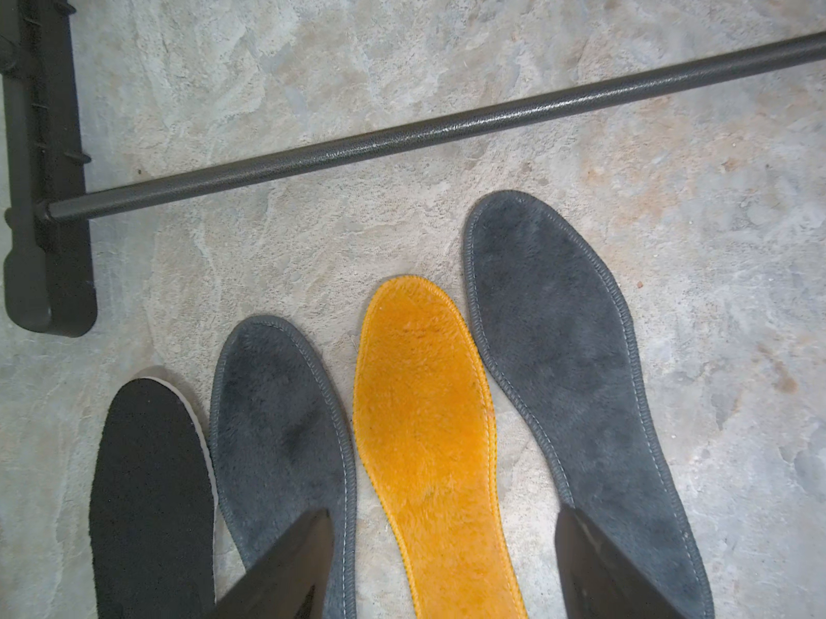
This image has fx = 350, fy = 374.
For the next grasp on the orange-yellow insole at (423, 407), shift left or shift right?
Left, judging by the image.
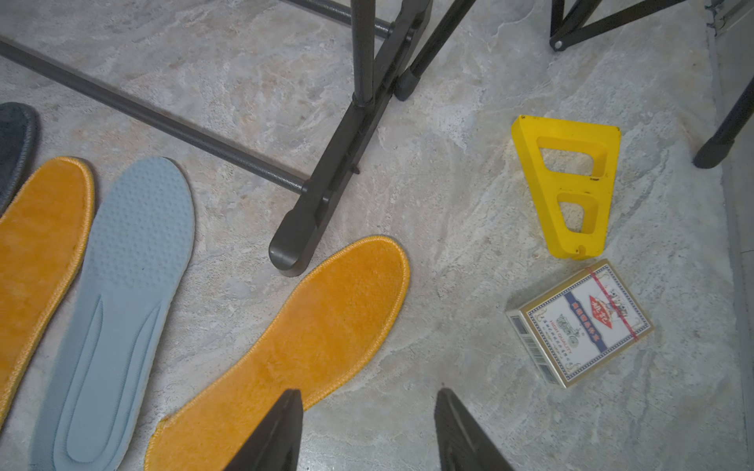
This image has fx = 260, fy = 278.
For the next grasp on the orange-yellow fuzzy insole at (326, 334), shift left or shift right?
Left, judging by the image.
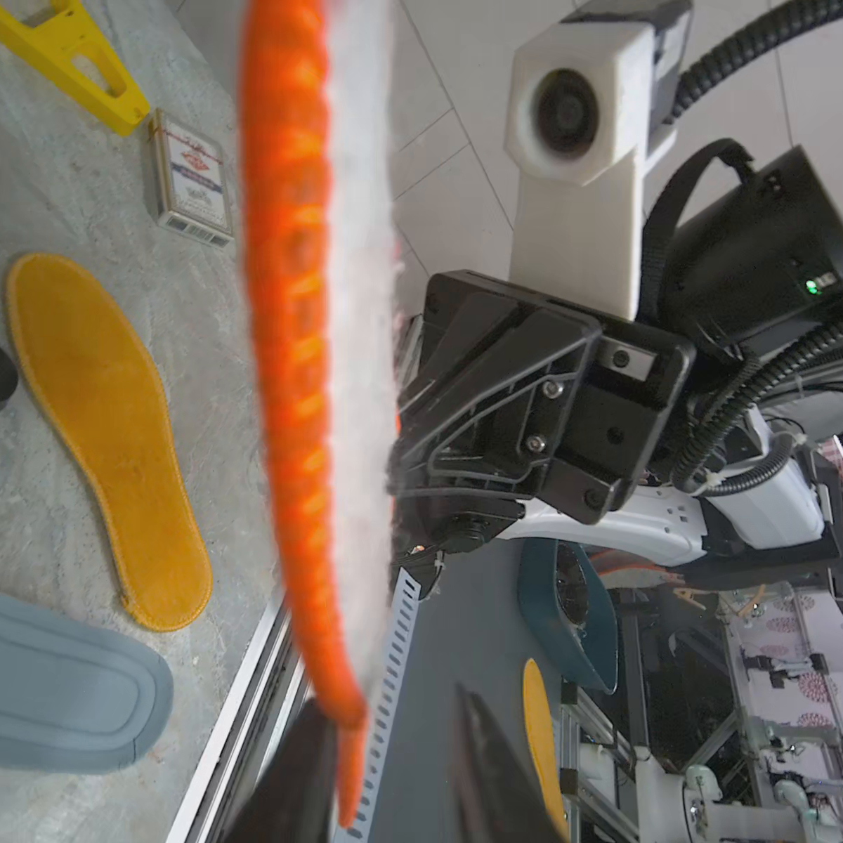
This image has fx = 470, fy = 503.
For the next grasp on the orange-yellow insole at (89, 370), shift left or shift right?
Left, judging by the image.
